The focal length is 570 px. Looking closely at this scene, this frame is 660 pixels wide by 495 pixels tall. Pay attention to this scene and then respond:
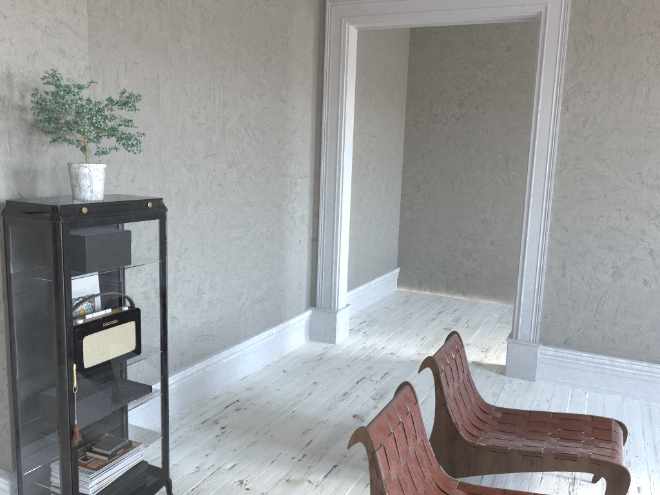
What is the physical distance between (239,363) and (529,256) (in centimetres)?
235

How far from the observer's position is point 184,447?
10.7 feet

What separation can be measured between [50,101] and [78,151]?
0.24 m

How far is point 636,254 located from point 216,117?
122 inches

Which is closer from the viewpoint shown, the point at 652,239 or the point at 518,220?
the point at 652,239

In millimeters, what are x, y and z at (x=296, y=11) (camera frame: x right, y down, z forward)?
(-463, -1869, 4517)

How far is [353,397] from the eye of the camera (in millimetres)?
4039

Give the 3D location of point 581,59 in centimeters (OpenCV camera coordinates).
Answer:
(163, -135, 409)

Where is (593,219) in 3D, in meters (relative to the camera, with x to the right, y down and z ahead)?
(1.75, -0.21, 4.19)

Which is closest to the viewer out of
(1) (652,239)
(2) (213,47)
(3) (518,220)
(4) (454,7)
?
(2) (213,47)

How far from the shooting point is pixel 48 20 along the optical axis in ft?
7.79

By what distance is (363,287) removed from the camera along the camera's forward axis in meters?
6.30

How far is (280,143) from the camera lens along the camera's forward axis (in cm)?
450

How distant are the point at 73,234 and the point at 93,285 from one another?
0.22 m

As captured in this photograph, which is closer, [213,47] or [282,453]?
[282,453]

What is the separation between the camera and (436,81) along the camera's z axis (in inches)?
271

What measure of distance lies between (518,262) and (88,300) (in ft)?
10.6

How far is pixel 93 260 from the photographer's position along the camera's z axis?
2.19 meters

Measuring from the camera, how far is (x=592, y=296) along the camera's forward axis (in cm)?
426

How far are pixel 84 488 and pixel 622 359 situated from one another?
11.9 feet

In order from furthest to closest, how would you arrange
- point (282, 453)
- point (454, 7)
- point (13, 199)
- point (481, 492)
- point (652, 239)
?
point (454, 7)
point (652, 239)
point (282, 453)
point (481, 492)
point (13, 199)

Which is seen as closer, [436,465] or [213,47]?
[436,465]

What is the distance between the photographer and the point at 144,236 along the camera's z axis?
7.95 feet
